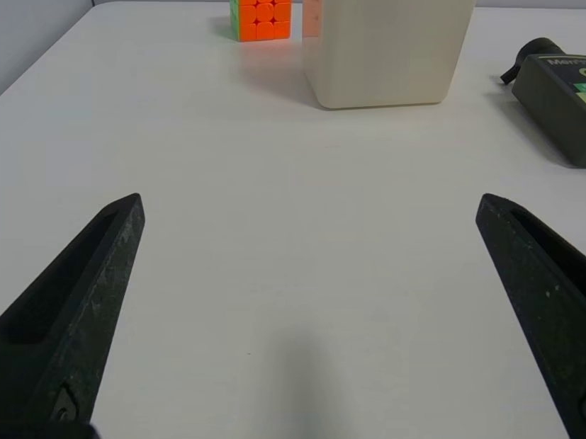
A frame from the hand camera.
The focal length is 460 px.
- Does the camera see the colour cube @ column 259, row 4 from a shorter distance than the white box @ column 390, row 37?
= No.
